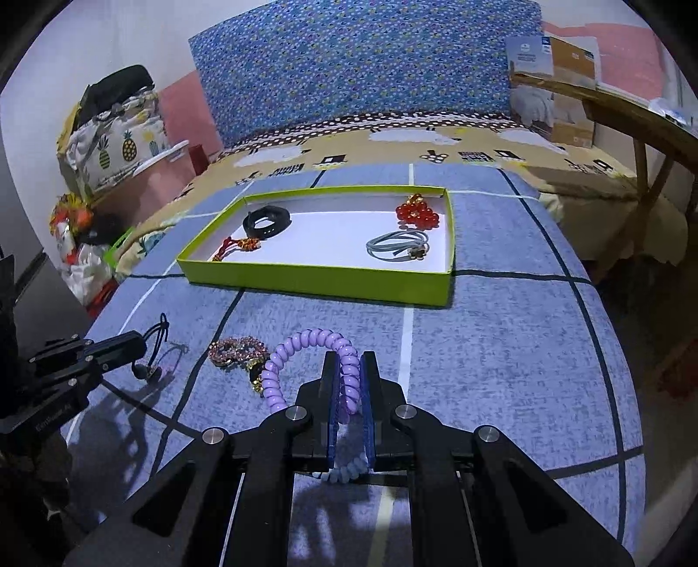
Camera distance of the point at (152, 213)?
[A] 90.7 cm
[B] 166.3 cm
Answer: A
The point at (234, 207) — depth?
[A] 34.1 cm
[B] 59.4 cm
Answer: A
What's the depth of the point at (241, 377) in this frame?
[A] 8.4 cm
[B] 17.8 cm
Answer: B
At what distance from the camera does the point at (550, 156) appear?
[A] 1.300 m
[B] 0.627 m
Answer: B
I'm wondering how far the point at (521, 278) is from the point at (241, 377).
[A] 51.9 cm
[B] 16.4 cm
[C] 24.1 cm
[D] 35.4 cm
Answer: C
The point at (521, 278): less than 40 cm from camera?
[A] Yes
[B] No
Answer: A
